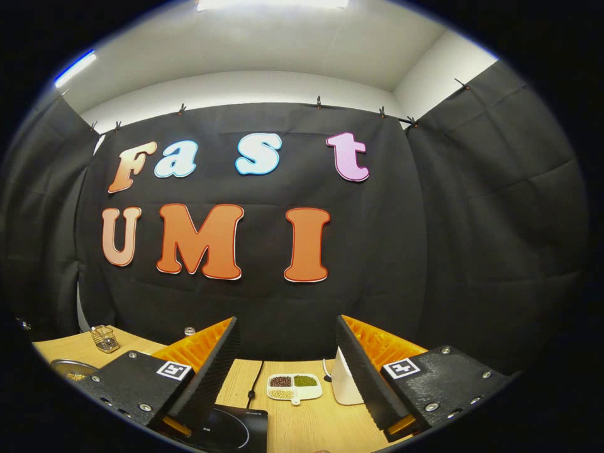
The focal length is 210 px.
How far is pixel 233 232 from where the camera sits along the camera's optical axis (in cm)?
68.3

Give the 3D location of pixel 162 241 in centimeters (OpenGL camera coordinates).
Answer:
(-54.0, -6.4, -64.5)

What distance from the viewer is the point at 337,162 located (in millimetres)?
778

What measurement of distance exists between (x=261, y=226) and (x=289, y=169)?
0.899 feet

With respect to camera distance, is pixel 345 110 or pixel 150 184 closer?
pixel 150 184

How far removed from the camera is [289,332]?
63.4 cm

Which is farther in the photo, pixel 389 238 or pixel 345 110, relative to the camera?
pixel 345 110

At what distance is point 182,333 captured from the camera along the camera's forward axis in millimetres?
583

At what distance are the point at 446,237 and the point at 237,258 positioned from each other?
0.817m

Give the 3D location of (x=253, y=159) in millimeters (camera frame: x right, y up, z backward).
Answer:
(-191, 305, -748)

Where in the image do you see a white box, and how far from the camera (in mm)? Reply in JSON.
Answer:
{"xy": [346, 377], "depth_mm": 302}

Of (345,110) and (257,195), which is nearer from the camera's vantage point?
(257,195)

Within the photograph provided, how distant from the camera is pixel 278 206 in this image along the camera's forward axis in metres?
0.721

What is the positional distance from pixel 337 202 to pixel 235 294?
0.534m

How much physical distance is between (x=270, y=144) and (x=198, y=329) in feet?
2.934

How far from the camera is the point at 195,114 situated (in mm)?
799

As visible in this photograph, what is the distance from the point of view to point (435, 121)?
71.8 cm

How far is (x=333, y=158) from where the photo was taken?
783mm
